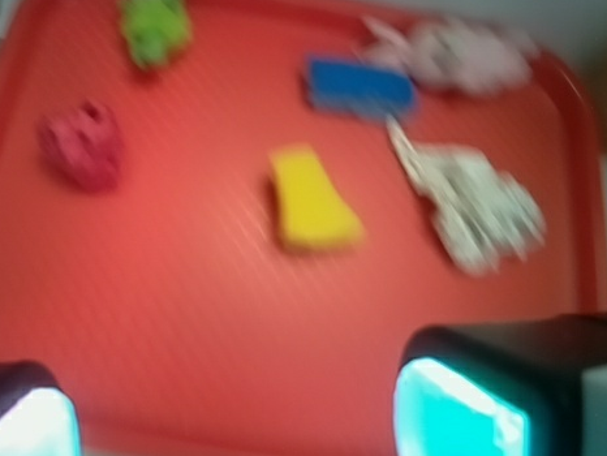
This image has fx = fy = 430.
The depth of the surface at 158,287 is 0.24 meters.
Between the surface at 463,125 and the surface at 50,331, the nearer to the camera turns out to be the surface at 50,331.
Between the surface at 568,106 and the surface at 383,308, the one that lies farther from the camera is the surface at 568,106.
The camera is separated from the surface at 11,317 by 0.22 meters.
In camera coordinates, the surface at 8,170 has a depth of 0.23 meters.
